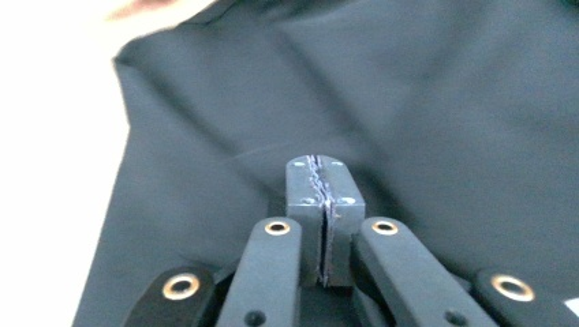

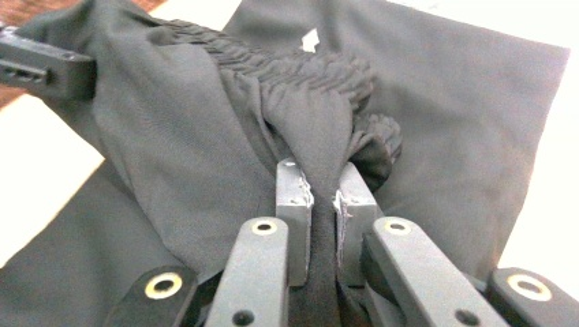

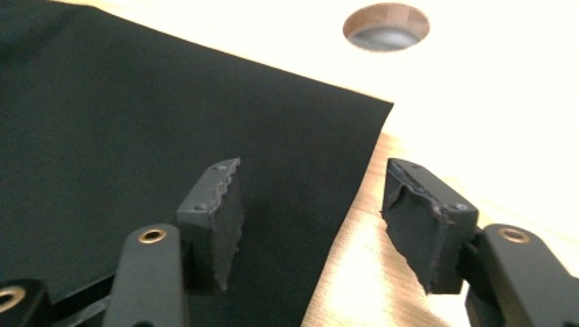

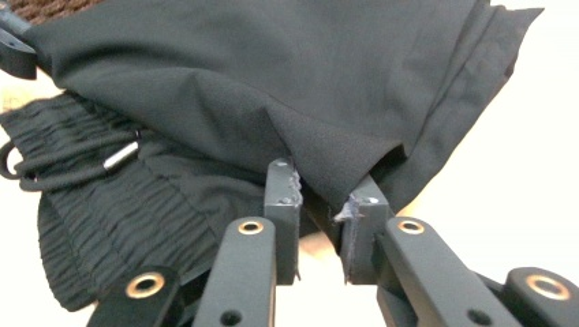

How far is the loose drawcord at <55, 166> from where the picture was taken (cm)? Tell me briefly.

15.8 centimeters.

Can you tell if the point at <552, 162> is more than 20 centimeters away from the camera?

No

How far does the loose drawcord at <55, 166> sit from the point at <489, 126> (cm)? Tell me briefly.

About 23.8 centimeters, straight-line.

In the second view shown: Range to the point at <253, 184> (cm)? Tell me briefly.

12.2 centimeters from the camera.

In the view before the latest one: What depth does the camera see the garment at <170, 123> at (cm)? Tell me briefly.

16.3 centimeters, roughly.

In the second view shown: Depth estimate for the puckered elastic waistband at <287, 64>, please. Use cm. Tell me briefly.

Roughly 17.3 centimeters from the viewpoint.

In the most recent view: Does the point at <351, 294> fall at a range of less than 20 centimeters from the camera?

Yes

